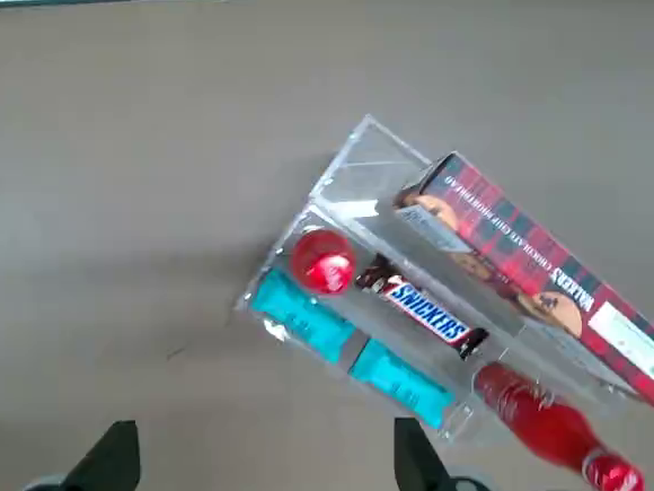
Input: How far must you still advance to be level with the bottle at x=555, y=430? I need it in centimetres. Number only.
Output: 17.0
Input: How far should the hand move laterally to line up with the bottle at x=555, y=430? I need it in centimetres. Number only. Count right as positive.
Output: +20.9
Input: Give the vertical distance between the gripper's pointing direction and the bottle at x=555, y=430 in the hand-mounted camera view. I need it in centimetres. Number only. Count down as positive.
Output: +9.1
